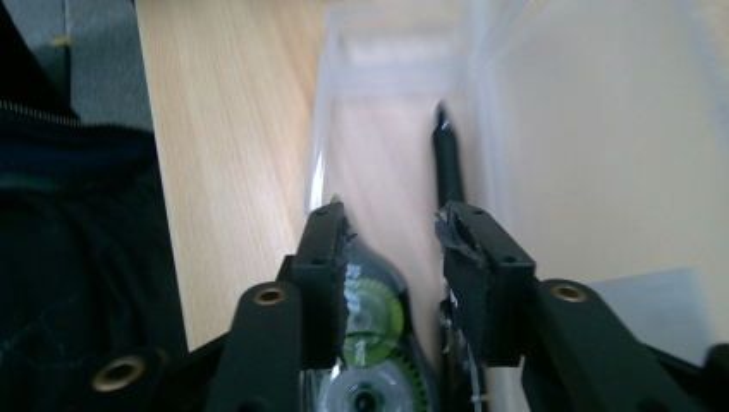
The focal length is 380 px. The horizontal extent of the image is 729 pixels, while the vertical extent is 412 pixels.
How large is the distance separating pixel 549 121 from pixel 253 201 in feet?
0.47

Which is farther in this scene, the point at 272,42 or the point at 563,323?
the point at 272,42

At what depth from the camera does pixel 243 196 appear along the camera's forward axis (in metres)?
0.18

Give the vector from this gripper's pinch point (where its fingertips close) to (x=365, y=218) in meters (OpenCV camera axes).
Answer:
(-0.008, -0.001, 0.052)

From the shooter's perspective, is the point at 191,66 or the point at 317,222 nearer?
the point at 317,222

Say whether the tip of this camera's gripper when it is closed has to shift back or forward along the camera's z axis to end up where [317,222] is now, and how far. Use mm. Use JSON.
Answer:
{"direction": "back", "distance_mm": 21}

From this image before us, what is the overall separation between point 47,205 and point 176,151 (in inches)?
3.77

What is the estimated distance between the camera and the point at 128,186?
0.951ft

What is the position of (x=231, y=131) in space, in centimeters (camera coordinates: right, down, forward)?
(-6.9, -3.9, 19.3)

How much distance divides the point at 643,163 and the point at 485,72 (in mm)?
81

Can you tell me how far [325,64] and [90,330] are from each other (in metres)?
0.17

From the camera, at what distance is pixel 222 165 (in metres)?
0.18

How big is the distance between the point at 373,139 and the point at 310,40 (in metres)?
0.08

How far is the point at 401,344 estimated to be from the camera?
5.15 inches

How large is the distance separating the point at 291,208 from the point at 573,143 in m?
0.13

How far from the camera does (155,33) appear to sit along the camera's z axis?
23.1cm

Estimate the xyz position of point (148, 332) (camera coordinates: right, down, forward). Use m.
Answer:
(-0.107, 0.063, 0.185)

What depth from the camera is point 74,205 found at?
9.51 inches

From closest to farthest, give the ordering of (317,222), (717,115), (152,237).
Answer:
(317,222), (717,115), (152,237)

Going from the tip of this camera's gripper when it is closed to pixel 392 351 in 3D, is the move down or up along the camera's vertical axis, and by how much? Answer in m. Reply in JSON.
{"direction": "down", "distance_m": 0.044}

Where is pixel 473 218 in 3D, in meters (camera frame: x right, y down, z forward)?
(0.027, 0.003, 0.091)

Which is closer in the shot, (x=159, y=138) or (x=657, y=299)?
(x=657, y=299)

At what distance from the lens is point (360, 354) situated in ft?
0.43

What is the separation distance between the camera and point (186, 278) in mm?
165

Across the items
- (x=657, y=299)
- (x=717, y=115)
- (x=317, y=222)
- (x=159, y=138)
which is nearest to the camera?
(x=317, y=222)

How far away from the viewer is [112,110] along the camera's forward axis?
3.740 ft

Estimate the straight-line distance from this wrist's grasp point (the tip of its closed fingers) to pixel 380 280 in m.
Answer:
0.03
